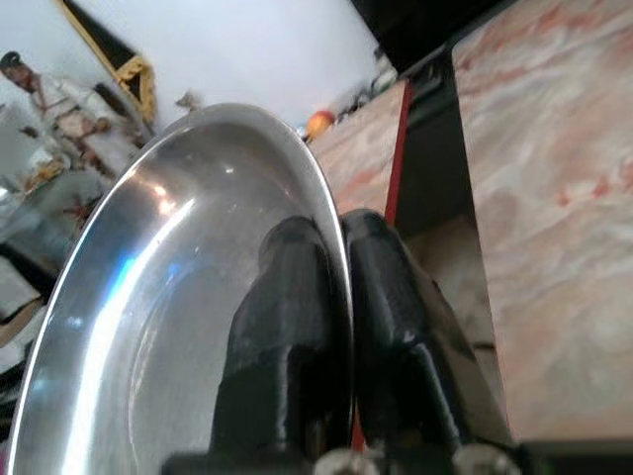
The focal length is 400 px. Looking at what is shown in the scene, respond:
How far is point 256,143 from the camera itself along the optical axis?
0.128 meters

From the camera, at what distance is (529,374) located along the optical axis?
220 mm

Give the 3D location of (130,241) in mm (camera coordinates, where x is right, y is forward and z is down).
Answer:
(-92, 194, 4)

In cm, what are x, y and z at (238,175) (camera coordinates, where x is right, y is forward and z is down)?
(-3.0, 15.1, -2.2)

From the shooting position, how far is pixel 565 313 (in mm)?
234

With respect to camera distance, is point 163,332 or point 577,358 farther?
point 577,358

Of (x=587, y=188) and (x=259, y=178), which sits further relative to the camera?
(x=587, y=188)

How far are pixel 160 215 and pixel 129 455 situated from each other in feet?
0.335

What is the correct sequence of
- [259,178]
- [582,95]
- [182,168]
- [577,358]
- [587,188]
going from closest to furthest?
[259,178] → [182,168] → [577,358] → [587,188] → [582,95]

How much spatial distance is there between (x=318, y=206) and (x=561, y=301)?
220 mm

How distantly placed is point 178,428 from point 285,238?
0.103 meters

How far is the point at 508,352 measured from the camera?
9.28 inches

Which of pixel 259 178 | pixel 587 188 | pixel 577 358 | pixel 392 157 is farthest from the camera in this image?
pixel 392 157

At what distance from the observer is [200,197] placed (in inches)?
6.84

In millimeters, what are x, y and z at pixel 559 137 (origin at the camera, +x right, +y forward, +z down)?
(220, 359, -88)

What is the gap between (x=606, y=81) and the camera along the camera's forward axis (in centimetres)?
37.4

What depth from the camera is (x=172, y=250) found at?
0.604 ft

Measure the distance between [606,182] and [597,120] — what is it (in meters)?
0.089

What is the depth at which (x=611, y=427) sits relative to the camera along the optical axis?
0.593 feet

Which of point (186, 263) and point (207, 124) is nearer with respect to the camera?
point (207, 124)

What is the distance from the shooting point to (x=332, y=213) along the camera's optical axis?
0.265ft

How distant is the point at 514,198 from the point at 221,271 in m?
0.275
